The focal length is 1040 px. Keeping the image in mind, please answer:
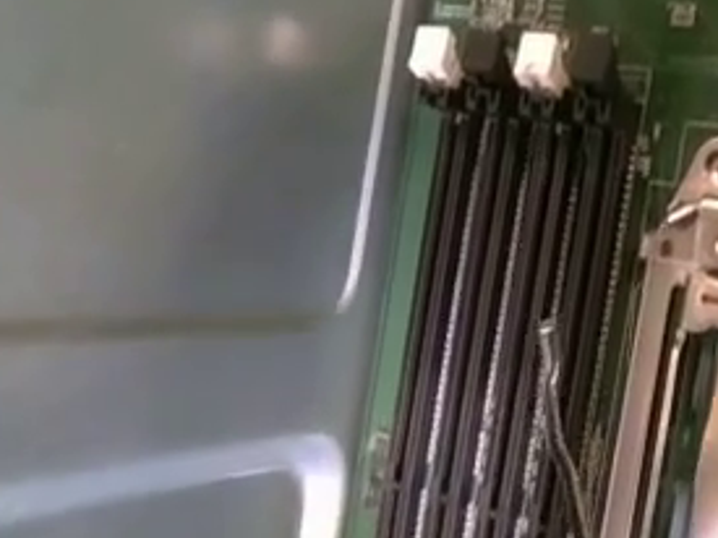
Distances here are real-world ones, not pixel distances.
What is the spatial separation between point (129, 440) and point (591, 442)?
0.249 ft

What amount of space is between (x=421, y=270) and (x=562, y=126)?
3.8cm

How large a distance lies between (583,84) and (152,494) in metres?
0.09

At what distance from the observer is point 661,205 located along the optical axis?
0.561 feet

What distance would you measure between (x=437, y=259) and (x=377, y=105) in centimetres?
3.1

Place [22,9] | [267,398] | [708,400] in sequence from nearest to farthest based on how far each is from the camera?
[22,9] → [708,400] → [267,398]

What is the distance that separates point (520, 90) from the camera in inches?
6.79

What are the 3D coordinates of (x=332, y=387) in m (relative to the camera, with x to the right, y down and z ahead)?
(-0.005, 0.022, 0.197)

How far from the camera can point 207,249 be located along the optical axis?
0.540 ft

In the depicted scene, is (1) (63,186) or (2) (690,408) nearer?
(1) (63,186)

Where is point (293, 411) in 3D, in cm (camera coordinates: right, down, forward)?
(-1.1, 2.6, 19.0)

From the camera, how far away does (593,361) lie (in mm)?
175

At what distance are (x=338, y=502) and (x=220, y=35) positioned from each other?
93 millimetres

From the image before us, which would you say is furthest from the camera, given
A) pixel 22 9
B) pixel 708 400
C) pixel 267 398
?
pixel 267 398

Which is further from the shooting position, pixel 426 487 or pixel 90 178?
pixel 426 487

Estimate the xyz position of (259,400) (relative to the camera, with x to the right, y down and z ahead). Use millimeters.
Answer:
(-17, 23, 181)

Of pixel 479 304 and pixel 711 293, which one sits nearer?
pixel 711 293

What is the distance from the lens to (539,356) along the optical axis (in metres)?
0.18

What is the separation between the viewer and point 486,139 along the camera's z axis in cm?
18.5

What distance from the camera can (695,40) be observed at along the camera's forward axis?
16.9 cm

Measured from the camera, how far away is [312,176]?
18.2cm

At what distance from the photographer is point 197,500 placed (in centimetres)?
17.6

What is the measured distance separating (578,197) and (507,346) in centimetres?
2.9
